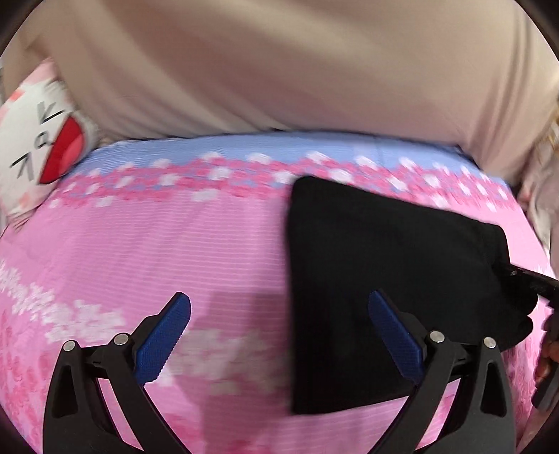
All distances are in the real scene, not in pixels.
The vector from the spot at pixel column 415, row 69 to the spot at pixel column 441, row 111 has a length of 4.5 inches.
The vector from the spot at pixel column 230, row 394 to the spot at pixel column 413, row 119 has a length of 18.6 inches.
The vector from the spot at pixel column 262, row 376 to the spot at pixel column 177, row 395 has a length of 2.9 inches.
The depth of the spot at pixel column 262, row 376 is 5.6 inches.
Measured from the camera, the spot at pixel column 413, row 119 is 12.3 inches away.
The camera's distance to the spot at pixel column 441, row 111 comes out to 11.1 inches.
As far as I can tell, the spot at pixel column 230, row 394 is 5.1 inches from the camera.
